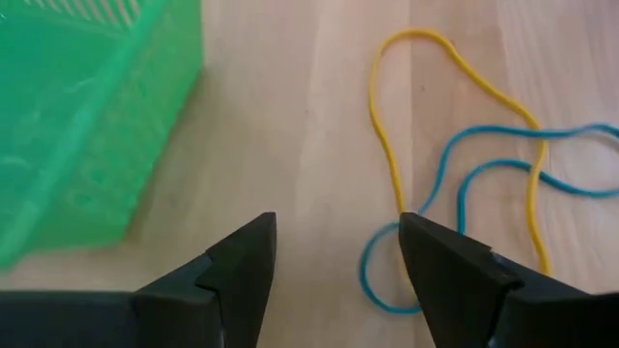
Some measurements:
Input: Compute the depth of the spot at 62,94 in camera coordinates. Give it in inches. No need to be exact.
Output: 5in
Input: distance from camera to the spot at 386,76, in inches? No need to be exact.
Output: 6in
Input: Can you tell how far the spot at 450,235 is from the camera, in inches? No need to be exact.
Output: 3in
Input: Given 2.6in, is the spot at 267,163 nearer the camera than that?
Output: no
Input: Is the spot at 511,286 farther from the camera than the spot at 310,171?
Output: no
Input: Find the distance between the spot at 296,113 and the camera. Give it in inches. No need to be exact.
Output: 5in
Input: Give an estimate of the distance between the spot at 310,171 and the spot at 62,94. Give it in inches. No need to be exact.
Output: 4in
